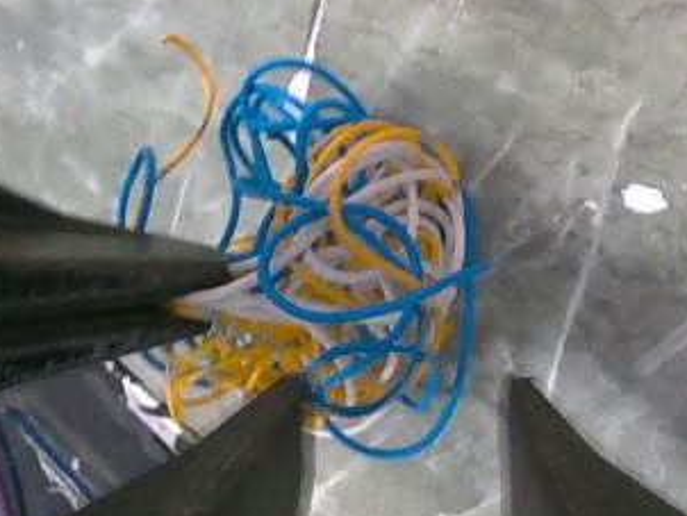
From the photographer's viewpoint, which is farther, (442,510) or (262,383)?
(442,510)

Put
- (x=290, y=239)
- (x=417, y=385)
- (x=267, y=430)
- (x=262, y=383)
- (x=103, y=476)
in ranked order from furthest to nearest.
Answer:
(x=103, y=476)
(x=417, y=385)
(x=262, y=383)
(x=290, y=239)
(x=267, y=430)

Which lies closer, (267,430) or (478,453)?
(267,430)

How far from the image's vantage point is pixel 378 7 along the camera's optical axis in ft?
0.608

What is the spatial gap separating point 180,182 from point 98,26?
0.168 feet

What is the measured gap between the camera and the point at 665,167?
148 mm

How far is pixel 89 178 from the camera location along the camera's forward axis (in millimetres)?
283

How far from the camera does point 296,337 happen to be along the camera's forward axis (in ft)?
0.541

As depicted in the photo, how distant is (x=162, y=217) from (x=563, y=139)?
0.443ft

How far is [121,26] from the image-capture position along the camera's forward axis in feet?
0.823

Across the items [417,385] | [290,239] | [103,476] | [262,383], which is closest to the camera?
[290,239]

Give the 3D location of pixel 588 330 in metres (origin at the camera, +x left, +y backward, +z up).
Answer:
(-0.047, -0.167, -0.014)

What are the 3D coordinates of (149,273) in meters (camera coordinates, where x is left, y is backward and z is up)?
(0.030, -0.145, -0.003)

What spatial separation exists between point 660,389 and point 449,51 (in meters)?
0.076

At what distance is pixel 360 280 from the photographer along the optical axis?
0.507 feet

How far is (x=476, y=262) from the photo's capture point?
0.571 ft

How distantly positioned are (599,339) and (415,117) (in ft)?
0.194

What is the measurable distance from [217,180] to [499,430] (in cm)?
10.0

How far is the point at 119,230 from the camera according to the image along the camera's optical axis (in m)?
0.160

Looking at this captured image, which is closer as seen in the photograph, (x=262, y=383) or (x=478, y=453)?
(x=262, y=383)

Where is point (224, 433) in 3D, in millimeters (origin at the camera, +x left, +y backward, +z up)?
(15, -116, -23)

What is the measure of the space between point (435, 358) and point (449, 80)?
0.057 m

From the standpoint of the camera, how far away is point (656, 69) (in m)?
0.145
